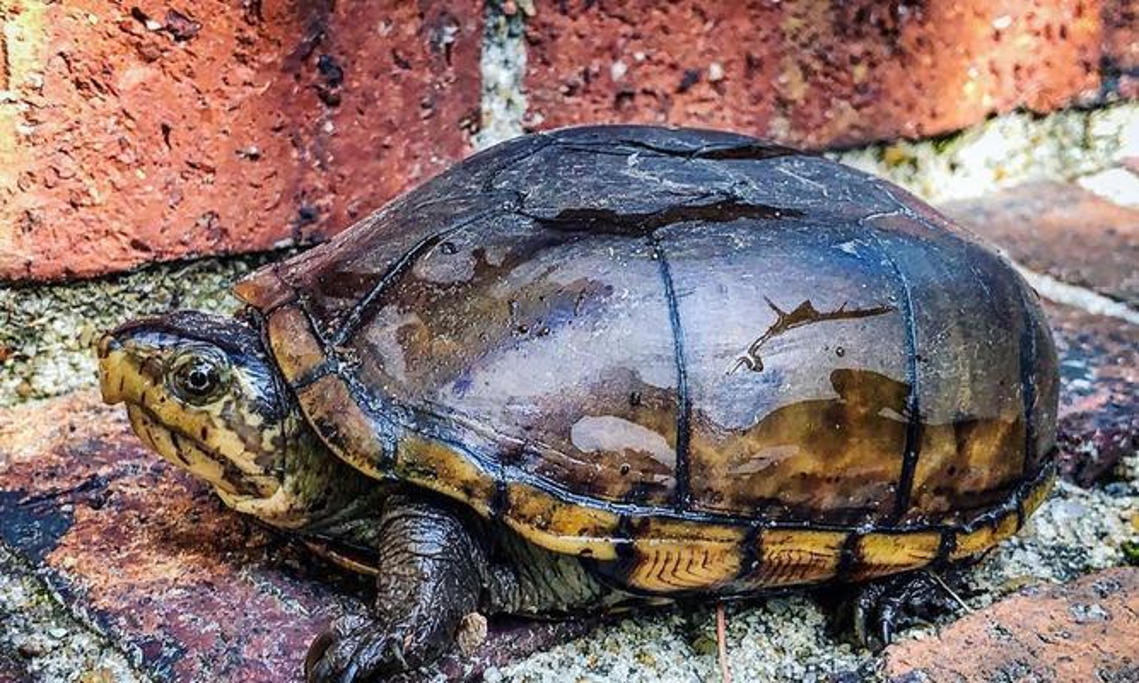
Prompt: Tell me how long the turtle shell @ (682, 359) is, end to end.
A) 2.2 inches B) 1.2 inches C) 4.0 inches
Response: C

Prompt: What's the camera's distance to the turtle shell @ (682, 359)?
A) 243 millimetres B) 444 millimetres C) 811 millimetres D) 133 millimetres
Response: A

